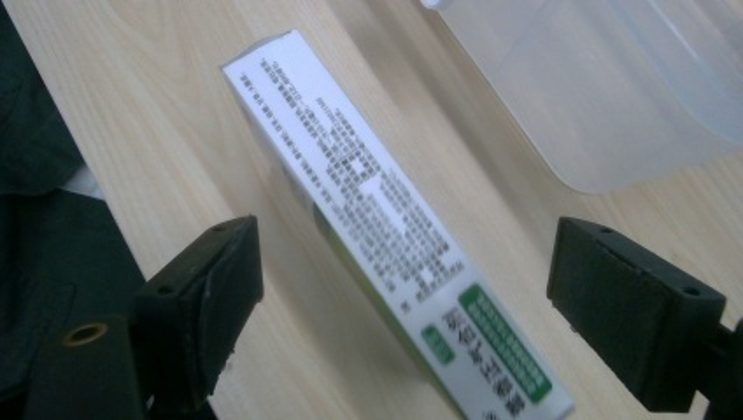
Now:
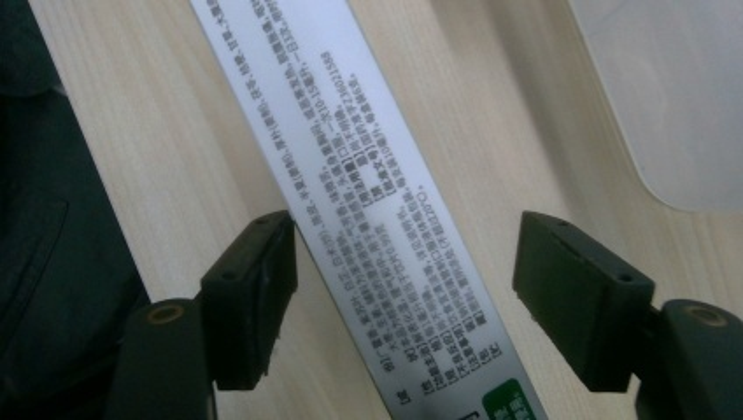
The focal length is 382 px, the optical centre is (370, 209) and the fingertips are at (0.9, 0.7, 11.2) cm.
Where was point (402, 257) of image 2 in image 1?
[387, 213]
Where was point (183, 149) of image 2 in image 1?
[195, 208]
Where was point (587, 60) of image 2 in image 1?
[496, 97]
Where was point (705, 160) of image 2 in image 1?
[594, 151]
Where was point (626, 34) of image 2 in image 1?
[517, 75]
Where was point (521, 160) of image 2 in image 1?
[464, 175]
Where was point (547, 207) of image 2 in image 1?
[492, 208]
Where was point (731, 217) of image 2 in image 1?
[630, 195]
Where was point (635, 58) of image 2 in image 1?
[528, 90]
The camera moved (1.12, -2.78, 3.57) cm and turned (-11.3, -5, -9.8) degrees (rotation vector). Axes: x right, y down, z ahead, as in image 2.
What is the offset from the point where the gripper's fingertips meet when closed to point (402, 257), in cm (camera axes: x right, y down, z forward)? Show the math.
Same point in image 1: (387, 213)
Lens distortion: small
Without the rotation = (387, 213) rotated by (11.3, 5, 9.8) degrees = (427, 143)
Disparity in y = 143 - 257 = -114 px
Pixels from centre = 143 - 209 = -66 px
Depth = (focal length * move down - pixels from centre * move ahead) / disparity = (382 * (-2.78) - (-66) * 3.57) / (-114) = (-1061.96 - (-235.62)) / (-114) = -826.34 / (-114) = 7.2 cm
Right of the camera = (x - centre x) * depth / focal length = (402 - 370) * 7.2 / 382 = 0.6 cm
Down from the camera = (y - centre y) * depth / focal length = (257 - 209) * 7.2 / 382 = 0.9 cm
Offset = (right, down, depth) - fingertips = (0.6, 0.9, 7.2) - (0.9, 0.7, 11.2) = (-0.3, 0.2, -4.0) cm
Between the fingers? maybe
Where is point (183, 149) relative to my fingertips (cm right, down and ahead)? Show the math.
Same point in image 1: (195, 208)
Lens distortion: small
Without the rotation = (195, 208) rotated by (11.3, 5, 9.8) degrees = (239, 106)
Disparity in x = 239 - 183 = 56 px
Pixels from centre = 239 - 370 = -131 px
Depth = (focal length * move right - pixels from centre * move ahead) / disparity = (382 * 1.12 - (-131) * 3.57) / 56 = (427.84 - (-467.67)) / 56 = 895.51 / 56 = 16.0 cm
Right of the camera = (x - centre x) * depth / focal length = (183 - 370) * 16.0 / 382 = -7.8 cm
Down from the camera = (y - centre y) * depth / focal length = (149 - 209) * 16.0 / 382 = -2.5 cm
Offset = (right, down, depth) - fingertips = (-7.8, -2.5, 16.0) - (0.9, 0.7, 11.2) = (-8.7, -3.2, 4.8) cm
Between the fingers? no
